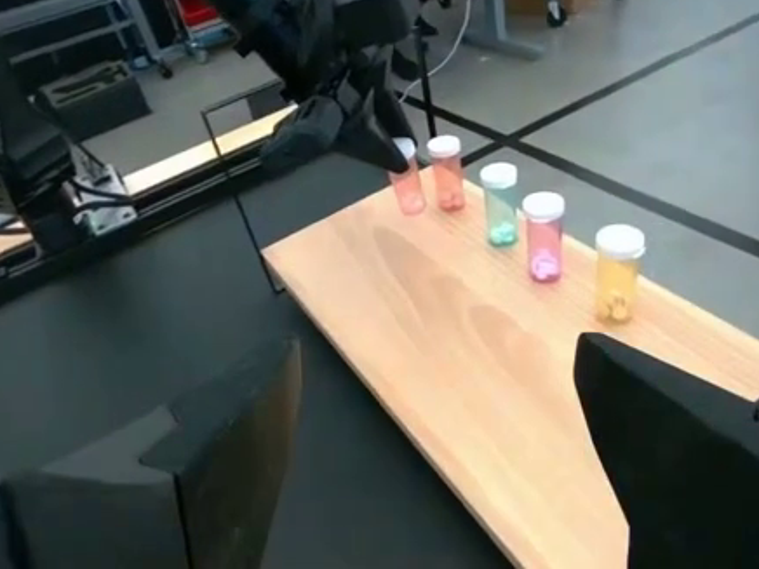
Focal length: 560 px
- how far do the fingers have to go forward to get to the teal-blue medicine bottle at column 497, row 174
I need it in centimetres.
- 31.9 centimeters
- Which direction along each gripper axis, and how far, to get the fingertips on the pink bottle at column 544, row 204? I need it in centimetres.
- Right by 9.7 centimeters, down by 4.3 centimeters, forward by 27.0 centimeters
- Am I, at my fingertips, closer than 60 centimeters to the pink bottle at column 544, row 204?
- Yes
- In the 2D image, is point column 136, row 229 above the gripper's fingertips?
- Yes
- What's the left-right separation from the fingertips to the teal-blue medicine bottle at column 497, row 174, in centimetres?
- Right by 7.4 centimeters
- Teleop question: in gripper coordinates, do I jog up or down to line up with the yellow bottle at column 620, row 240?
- Down
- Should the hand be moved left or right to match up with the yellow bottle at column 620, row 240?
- Right
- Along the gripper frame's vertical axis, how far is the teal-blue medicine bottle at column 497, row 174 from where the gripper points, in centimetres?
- Down by 3.3 centimeters
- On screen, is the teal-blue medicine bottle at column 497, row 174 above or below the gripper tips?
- Above
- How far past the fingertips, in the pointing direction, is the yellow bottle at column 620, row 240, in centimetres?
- 22.0 centimeters
